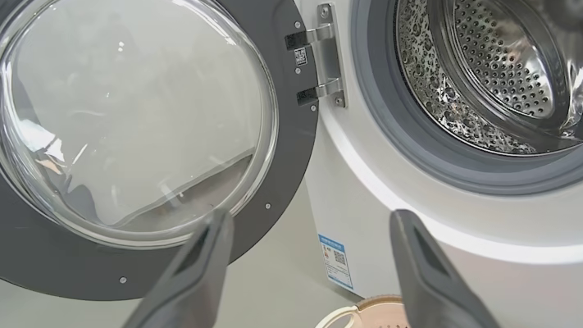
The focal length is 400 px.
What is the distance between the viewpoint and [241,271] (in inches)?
38.74

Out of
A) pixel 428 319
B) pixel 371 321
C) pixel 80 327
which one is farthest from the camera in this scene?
pixel 80 327

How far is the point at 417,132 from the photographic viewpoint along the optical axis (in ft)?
1.852

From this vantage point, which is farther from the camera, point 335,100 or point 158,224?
point 335,100

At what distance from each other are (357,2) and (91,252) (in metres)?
0.448

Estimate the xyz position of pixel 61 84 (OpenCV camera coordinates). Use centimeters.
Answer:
(-22.6, -7.8, 40.0)

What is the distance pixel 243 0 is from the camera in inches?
19.66

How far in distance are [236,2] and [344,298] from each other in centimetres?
59.1

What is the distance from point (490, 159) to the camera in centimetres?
51.0

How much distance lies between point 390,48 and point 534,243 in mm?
309

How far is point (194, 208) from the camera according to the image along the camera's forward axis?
0.478m

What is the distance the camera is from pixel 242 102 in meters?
0.488

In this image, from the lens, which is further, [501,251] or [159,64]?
[501,251]

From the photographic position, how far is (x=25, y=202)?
0.415 m

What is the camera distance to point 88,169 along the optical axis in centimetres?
41.5

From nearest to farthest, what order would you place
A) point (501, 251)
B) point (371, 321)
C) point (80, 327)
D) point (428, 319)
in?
1. point (428, 319)
2. point (501, 251)
3. point (371, 321)
4. point (80, 327)

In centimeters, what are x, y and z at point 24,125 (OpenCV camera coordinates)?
(-26.1, -3.7, 39.1)

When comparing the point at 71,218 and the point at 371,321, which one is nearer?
the point at 71,218

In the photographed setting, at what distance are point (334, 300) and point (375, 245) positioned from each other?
22.6 cm

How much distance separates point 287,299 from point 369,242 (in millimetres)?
290

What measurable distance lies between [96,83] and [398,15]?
1.239 feet

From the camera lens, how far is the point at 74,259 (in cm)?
45.3

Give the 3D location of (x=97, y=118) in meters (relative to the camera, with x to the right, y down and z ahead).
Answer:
(-0.200, -0.046, 0.415)
